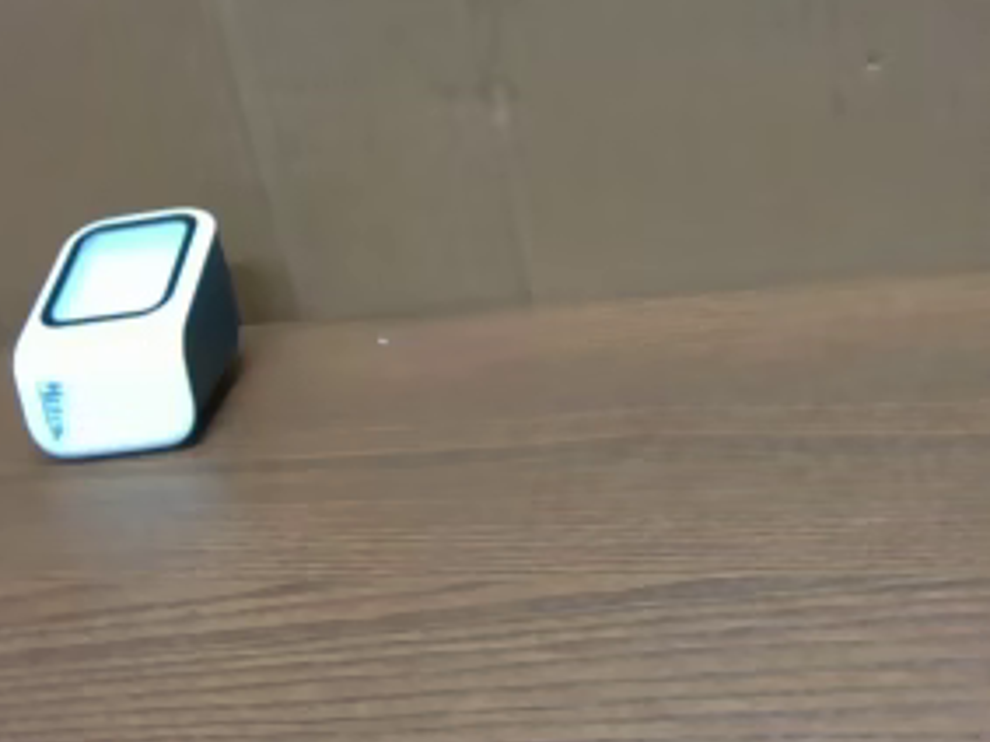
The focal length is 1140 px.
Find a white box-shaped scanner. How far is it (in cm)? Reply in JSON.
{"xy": [124, 358], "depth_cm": 54.9}
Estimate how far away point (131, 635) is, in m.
0.435
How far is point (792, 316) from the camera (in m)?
0.583
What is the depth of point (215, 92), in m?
0.646
